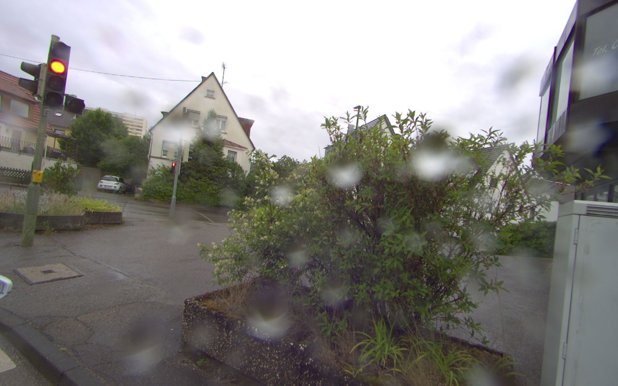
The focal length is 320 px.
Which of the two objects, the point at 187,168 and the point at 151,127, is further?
the point at 151,127

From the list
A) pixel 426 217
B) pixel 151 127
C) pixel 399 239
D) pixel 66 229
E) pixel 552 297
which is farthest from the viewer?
pixel 151 127

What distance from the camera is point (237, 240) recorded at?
864cm

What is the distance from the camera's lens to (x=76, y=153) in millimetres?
35680

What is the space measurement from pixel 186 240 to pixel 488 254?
6.94 metres

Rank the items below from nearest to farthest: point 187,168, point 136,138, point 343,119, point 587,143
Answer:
point 343,119
point 587,143
point 187,168
point 136,138

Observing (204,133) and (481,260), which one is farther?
(204,133)

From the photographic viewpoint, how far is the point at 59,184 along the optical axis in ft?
25.4

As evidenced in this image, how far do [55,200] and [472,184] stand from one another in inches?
322

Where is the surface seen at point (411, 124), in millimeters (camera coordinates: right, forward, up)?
(639, 2012, 469)

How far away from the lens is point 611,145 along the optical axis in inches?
291

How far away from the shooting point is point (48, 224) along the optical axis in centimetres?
655

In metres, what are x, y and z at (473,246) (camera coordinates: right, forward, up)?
(1.26, 2.44, -0.33)

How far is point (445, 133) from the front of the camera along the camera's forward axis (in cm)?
251

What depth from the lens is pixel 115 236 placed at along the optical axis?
7107 mm

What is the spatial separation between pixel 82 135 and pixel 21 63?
37.0 metres

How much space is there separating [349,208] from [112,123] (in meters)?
43.5

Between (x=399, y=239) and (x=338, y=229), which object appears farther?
(x=338, y=229)

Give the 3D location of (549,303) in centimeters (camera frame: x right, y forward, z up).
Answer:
(406, 538, -166)

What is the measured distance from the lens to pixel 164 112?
29787mm

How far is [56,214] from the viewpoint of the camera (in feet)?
22.7

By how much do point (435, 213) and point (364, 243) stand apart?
2.58 ft

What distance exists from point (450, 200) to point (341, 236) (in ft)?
3.17
